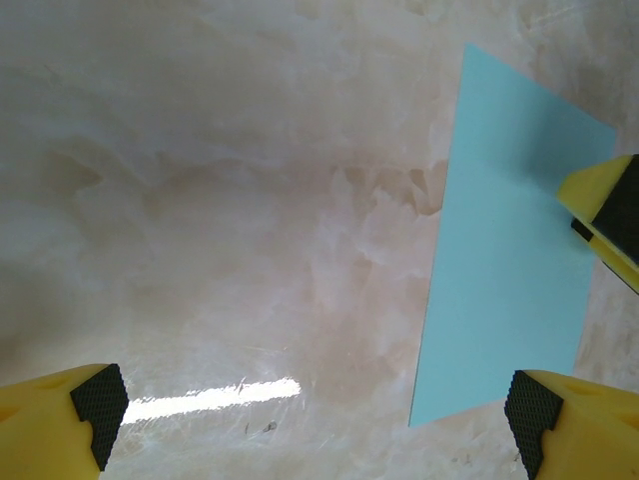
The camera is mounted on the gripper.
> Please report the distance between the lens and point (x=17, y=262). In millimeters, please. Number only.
98
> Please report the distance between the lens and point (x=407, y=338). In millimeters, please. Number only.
188
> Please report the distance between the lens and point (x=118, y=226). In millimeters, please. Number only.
110
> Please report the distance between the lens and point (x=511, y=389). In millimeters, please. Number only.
93
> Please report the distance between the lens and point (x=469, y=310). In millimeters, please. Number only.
214
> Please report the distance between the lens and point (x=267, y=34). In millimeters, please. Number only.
128
